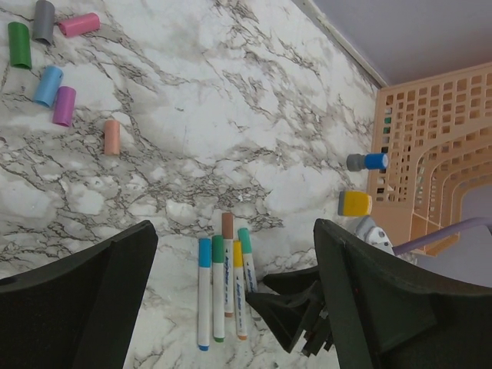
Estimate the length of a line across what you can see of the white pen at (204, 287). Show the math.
Real span ≈ 12.4 cm
Endpoints: (203, 350), (205, 238)
Span in pixels = √((205 - 203)² + (350 - 238)²) = 112 px
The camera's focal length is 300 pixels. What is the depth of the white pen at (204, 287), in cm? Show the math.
Depth = focal length × real span / span in pixels = 300 × 12.4 / 112 = 33.2 cm
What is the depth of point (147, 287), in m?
0.293
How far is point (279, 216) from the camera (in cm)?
42.2
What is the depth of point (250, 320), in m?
0.387
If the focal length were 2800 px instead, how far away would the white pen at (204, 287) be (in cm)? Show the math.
Depth = focal length × real span / span in pixels = 2800 × 12.4 / 112 = 310.0 cm
